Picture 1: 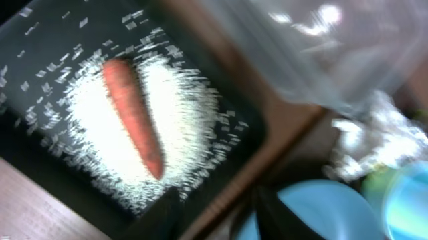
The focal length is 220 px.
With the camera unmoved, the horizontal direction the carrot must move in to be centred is right.
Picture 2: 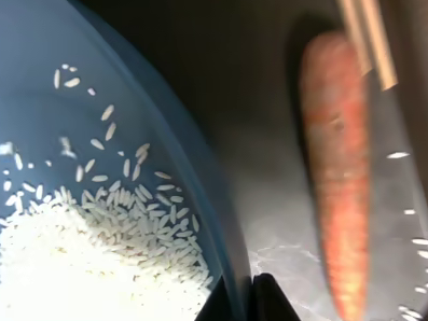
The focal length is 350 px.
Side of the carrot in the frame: right.
